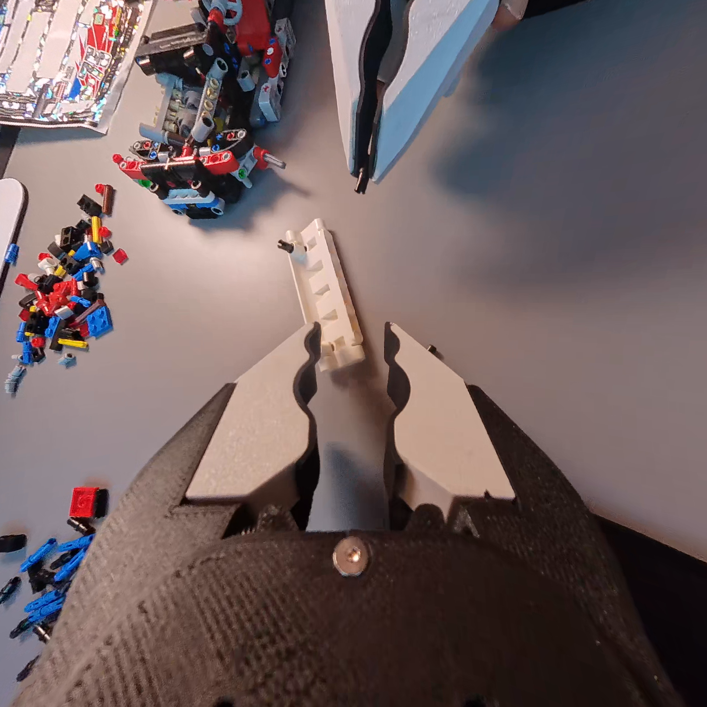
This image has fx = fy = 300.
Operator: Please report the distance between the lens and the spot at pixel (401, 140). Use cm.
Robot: 11.6
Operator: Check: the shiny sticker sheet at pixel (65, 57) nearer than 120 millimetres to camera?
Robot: no
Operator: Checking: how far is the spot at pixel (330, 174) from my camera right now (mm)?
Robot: 190
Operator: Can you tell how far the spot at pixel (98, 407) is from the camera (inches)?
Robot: 7.7
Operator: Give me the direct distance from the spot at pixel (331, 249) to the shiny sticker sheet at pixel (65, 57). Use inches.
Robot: 13.2
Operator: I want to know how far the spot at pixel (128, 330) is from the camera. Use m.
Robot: 0.204
